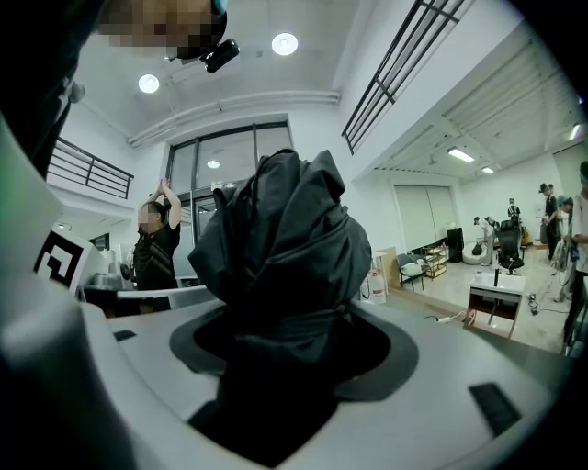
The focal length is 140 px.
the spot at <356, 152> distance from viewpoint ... 247 centimetres
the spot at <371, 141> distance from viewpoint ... 194 centimetres
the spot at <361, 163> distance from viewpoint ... 240 centimetres
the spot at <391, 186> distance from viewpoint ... 296 centimetres
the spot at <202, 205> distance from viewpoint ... 296 centimetres
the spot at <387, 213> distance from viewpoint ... 290 centimetres
